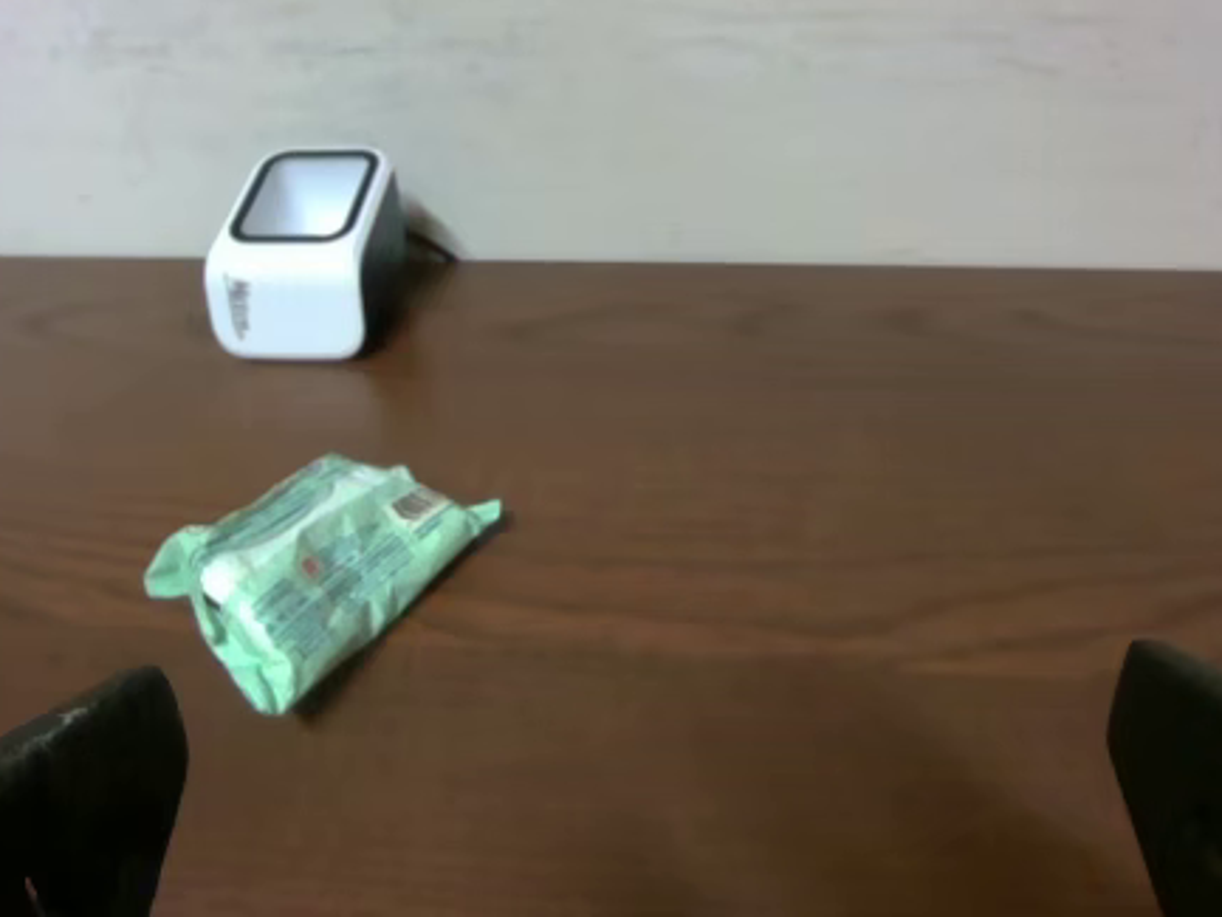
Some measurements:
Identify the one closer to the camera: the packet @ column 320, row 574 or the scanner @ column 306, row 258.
the packet
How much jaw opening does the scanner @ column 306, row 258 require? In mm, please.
roughly 110 mm
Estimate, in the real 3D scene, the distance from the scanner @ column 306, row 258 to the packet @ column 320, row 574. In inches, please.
roughly 8.8 in
